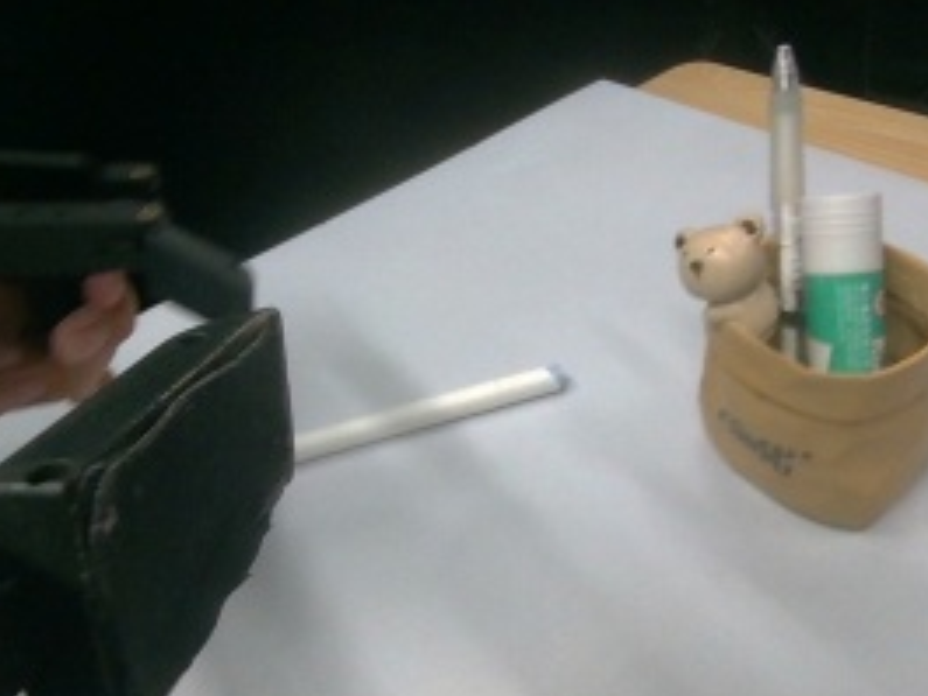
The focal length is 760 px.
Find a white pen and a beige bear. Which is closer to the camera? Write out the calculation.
White pen: at (478, 396), depth ≈ 33.7 cm
Beige bear: at (719, 253), depth ≈ 23.5 cm
Compare the depths: 23.5 < 33.7
Closer: beige bear
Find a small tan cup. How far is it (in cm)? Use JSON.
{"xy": [828, 435], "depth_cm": 23.4}
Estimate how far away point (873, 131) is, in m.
0.501
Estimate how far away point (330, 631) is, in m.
0.272
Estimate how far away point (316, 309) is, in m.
0.436
